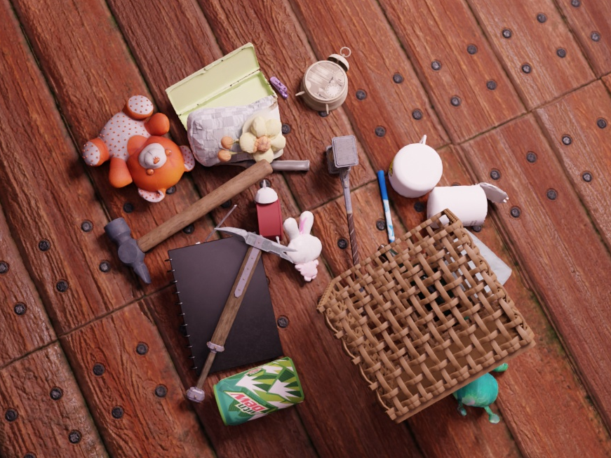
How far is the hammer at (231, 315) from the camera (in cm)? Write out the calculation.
Edge pixels: (282, 245), (187, 397)
True span parallel to the image plane ≈ 31.5 cm
Span in pixels = √((282 - 187)² + (397 - 245)²) = 179 px
Focal length ≈ 640 px
Depth = focal length × true span / span in pixels = 640 × 31.5 / 179 = 112.6 cm
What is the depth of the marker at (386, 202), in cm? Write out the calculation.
Edge pixels: (380, 170), (392, 242)
True span parallel to the image plane ≈ 13.9 cm
Span in pixels = √((392 - 380)² + (242 - 170)²) = 73 px
Depth = focal length × true span / span in pixels = 640 × 13.9 / 73 = 121.9 cm
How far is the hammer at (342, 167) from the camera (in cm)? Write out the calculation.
Edge pixels: (339, 136), (357, 265)
True span parallel to the image plane ≈ 24.0 cm
Span in pixels = √((357 - 339)² + (265 - 136)²) = 130 px
Depth = focal length × true span / span in pixels = 640 × 24.0 / 130 = 118.2 cm
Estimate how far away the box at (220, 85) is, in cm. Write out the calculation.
Edge pixels: (173, 107), (260, 67)
True span parallel to the image plane ≈ 18.2 cm
Span in pixels = √((260 - 173)² + (107 - 67)²) = 96 px
Depth = focal length × true span / span in pixels = 640 × 18.2 / 96 = 121.3 cm
